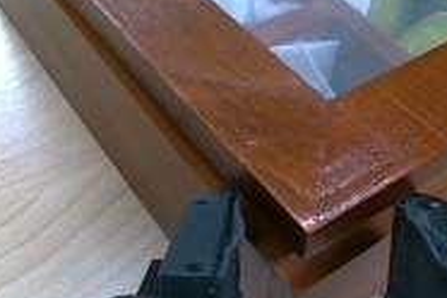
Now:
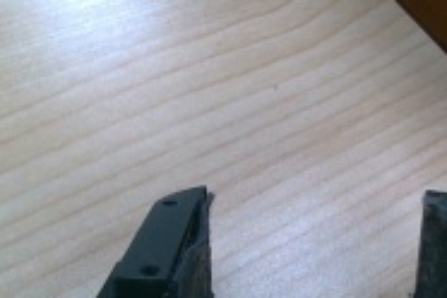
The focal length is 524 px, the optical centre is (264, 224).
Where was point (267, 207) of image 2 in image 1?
out of view
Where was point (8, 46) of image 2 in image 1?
out of view
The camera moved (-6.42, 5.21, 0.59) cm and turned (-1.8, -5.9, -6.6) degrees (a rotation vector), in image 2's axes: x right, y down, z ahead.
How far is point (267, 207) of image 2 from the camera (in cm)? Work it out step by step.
In image 1: out of view, so can't triangulate
Estimated depth ≈ 12.5 cm
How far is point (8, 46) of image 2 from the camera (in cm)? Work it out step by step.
In image 1: out of view, so can't triangulate
Estimated depth ≈ 14.5 cm
